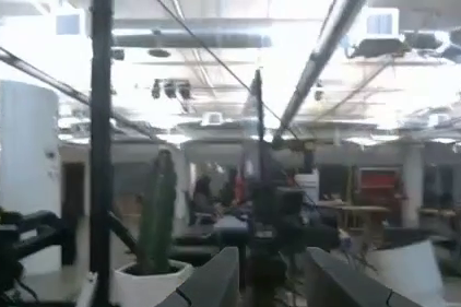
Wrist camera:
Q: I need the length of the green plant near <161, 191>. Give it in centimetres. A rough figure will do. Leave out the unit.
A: 23
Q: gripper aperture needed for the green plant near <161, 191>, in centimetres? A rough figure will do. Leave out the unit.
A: 6
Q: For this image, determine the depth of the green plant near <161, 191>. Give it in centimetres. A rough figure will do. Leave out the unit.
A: 66
